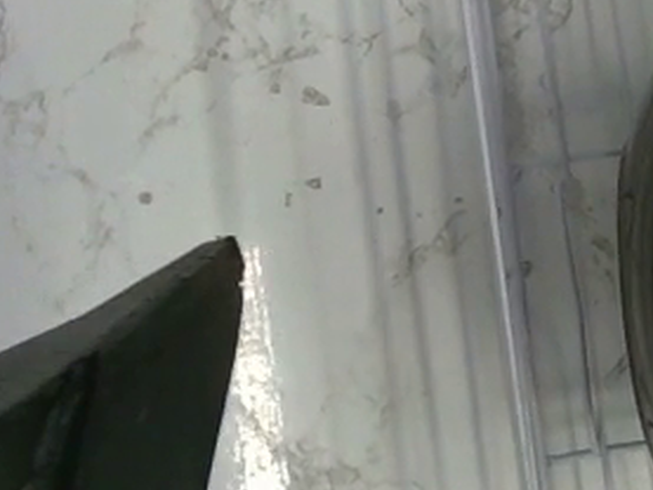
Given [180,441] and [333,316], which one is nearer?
[180,441]

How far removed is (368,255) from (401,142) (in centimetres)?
4.6

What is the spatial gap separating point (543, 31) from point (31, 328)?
8.89 inches

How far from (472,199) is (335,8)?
93 millimetres

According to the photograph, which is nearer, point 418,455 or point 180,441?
point 180,441

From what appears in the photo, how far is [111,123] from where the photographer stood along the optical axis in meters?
0.368

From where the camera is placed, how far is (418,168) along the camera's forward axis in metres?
0.358

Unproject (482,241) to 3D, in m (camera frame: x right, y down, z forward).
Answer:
(0.061, -0.001, 0.357)

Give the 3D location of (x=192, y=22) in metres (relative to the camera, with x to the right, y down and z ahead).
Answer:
(-0.052, -0.087, 0.366)

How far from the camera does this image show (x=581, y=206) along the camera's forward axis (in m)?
0.353

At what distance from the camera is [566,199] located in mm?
354

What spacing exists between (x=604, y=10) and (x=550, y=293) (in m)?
0.115

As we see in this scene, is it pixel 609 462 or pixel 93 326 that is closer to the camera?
pixel 93 326

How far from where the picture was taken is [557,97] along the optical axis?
1.161 feet

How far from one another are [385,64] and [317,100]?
0.030 metres

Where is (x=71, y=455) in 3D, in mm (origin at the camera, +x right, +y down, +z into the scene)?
(-22, 19, 90)

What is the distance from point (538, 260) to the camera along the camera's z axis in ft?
1.164

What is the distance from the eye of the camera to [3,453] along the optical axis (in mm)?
82

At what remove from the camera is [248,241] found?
0.364m

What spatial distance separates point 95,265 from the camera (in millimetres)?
369

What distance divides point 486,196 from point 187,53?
5.08 inches
